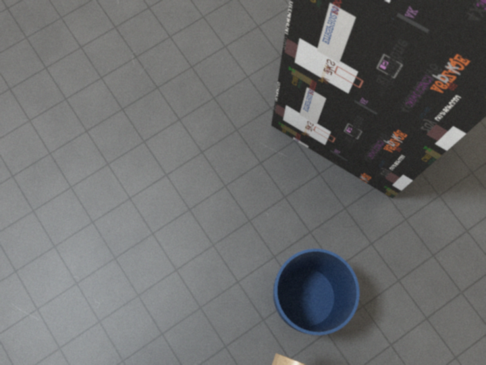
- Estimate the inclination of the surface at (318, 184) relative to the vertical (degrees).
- 90°
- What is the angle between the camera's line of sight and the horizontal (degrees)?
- 75°
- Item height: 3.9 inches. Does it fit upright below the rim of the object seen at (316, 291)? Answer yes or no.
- no
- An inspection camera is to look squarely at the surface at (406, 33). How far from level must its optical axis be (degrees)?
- 0°
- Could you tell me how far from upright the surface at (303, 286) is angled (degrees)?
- 90°
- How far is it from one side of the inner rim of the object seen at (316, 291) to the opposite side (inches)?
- 1.7 inches
